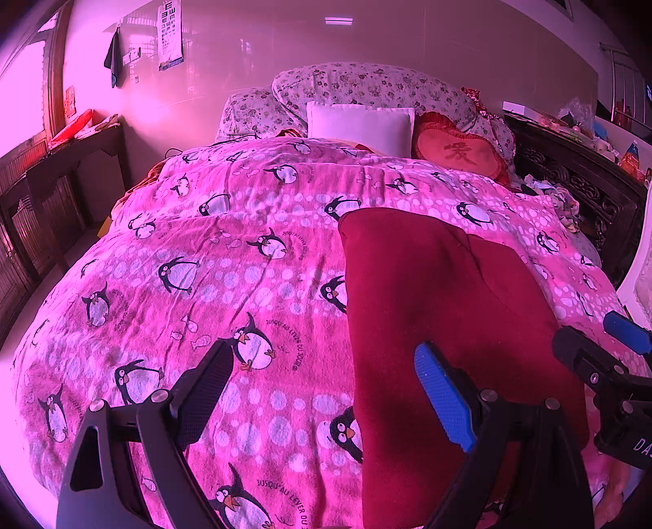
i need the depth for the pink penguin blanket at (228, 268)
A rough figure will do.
27cm
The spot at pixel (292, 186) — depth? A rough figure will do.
35cm
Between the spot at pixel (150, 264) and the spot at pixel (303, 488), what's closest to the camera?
The spot at pixel (303, 488)
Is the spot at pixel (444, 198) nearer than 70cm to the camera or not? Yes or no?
Yes
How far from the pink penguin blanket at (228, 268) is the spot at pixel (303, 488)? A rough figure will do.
23cm
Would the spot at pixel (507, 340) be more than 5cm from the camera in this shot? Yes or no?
Yes
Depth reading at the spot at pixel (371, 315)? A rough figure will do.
16cm
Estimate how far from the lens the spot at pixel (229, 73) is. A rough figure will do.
94cm
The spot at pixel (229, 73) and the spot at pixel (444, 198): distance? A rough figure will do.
132cm
